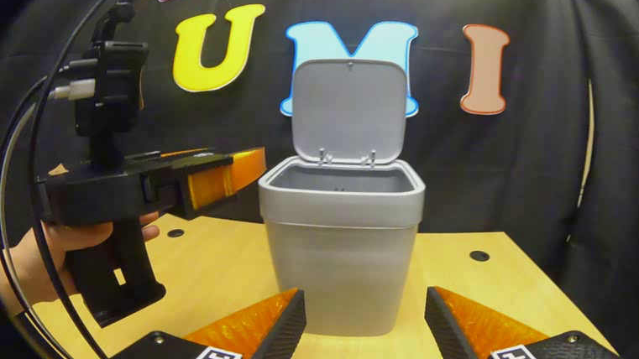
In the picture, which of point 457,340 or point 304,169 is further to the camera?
point 304,169

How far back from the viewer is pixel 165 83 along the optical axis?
711 mm

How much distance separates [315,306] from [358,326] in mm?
81

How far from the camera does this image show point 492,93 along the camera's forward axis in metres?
0.578

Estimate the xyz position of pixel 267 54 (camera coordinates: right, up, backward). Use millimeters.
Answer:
(-156, 385, -649)

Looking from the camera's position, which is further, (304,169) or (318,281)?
(304,169)

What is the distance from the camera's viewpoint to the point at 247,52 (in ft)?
2.124

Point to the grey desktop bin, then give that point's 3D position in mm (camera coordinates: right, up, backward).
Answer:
[342, 251], at (24, -94, -296)

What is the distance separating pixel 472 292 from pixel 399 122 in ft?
1.344

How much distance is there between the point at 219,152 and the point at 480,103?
2.485 feet

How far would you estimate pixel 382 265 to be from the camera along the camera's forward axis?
29.9cm

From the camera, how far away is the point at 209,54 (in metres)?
0.667

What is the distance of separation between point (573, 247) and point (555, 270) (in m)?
0.139

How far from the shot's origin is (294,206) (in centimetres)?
28.8

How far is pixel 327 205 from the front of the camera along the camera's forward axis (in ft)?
0.924

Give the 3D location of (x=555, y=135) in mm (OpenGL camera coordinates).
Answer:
(671, 151, -535)

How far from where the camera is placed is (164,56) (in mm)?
685

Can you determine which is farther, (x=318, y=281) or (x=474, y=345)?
(x=318, y=281)
